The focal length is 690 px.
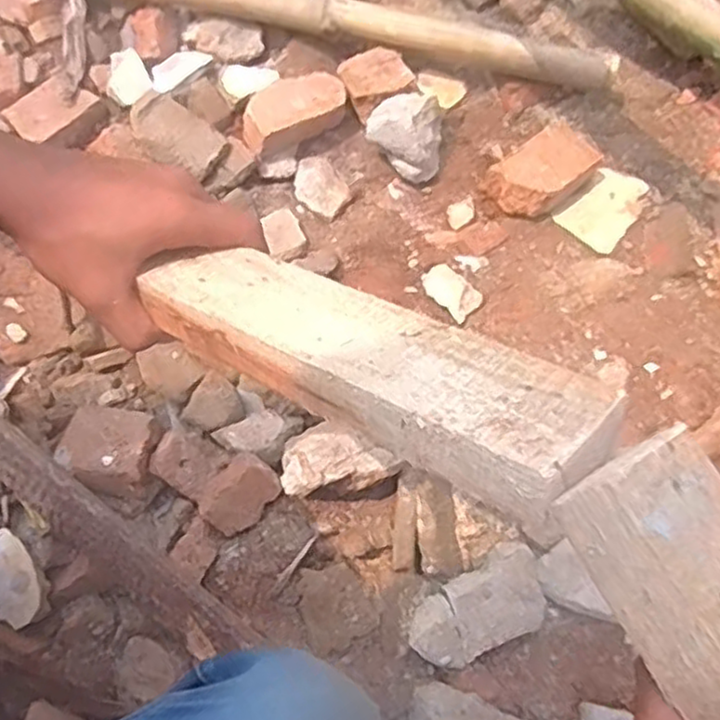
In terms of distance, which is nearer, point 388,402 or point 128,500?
point 388,402

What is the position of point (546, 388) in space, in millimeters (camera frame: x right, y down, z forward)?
(70, 12, 271)

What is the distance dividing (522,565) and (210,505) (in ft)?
1.067

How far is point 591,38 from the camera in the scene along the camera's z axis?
1080 millimetres

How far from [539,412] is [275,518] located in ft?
1.684

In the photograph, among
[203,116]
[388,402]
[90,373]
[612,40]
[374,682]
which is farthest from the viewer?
[612,40]

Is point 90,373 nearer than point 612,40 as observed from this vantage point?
Yes

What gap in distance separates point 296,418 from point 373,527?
0.470 feet

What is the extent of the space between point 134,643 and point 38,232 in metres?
0.476

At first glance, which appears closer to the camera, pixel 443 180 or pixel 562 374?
pixel 562 374

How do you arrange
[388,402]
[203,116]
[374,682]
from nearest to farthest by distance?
[388,402] < [374,682] < [203,116]

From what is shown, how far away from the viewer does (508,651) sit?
0.720 meters

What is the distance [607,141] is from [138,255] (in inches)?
32.18

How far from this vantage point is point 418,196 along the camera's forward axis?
3.039ft

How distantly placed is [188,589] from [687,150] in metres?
0.850

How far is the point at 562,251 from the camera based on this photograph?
0.912 meters

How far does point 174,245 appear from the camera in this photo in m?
0.354

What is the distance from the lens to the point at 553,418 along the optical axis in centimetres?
25.7

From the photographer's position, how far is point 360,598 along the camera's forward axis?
2.265 ft

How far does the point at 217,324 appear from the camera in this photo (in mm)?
323

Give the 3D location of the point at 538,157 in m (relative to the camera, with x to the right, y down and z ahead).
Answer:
(0.219, -0.251, 0.910)

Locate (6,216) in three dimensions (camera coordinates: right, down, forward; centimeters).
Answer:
(-17.6, -7.0, 33.5)

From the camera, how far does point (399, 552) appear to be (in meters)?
0.713
